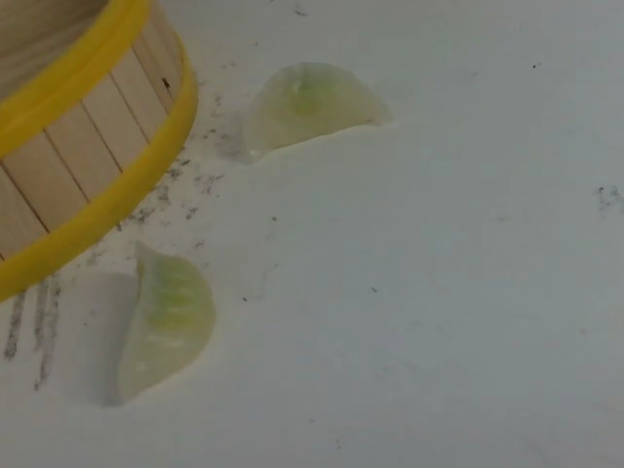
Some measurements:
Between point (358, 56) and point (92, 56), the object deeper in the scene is point (358, 56).
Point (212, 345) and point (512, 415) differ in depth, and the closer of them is point (512, 415).
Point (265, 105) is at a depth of 37.0 cm.
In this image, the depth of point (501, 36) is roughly 39.9 cm.
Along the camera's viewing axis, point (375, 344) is 29.1 cm out.
